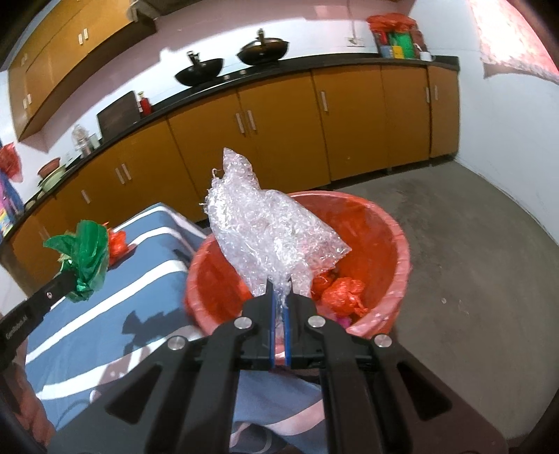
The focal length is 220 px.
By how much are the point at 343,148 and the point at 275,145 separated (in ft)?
1.277

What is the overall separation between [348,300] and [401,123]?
121.5 cm

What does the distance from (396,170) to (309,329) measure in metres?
1.534

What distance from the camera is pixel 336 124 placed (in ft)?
3.359

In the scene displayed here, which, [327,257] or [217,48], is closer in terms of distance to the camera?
[327,257]

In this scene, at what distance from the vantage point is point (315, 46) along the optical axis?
1147mm

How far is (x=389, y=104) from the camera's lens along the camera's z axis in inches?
37.79

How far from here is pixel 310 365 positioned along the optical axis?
0.065 metres

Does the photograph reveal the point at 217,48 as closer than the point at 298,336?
No

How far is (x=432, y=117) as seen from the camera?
39.01 inches

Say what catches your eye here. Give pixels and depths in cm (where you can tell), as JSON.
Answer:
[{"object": "red bin", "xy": [395, 244], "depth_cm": 22.6}, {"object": "green bag", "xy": [87, 258]}]

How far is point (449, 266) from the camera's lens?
65.7 cm

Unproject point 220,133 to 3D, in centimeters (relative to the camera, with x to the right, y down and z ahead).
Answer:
(-29.0, -47.7, 98.0)

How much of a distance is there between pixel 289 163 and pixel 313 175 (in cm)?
16.2

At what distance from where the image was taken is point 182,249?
0.363 m

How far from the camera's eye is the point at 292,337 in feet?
0.240

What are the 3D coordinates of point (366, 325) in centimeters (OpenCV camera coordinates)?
(7.5, 8.2, 15.8)

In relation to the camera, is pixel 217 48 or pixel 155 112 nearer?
pixel 155 112
